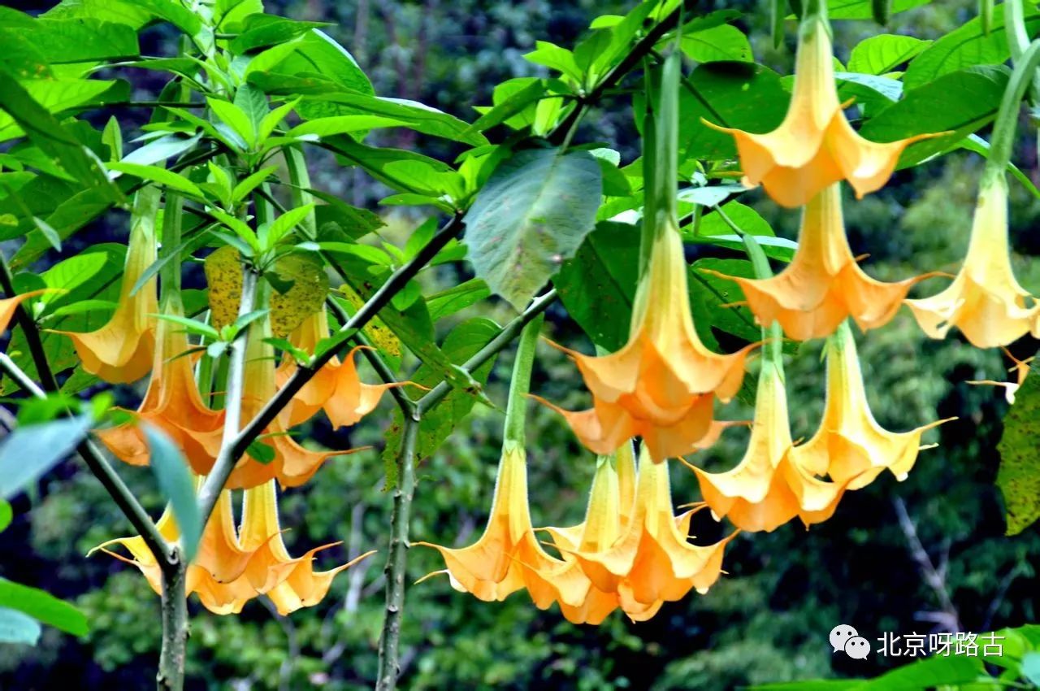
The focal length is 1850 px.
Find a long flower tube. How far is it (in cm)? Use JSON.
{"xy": [658, 328], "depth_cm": 106.5}
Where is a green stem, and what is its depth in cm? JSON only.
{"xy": [230, 406], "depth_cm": 127.0}
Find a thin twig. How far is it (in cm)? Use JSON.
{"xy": [490, 349], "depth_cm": 153.1}
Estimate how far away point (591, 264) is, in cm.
132.2
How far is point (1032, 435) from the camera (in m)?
1.232
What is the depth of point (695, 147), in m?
1.288
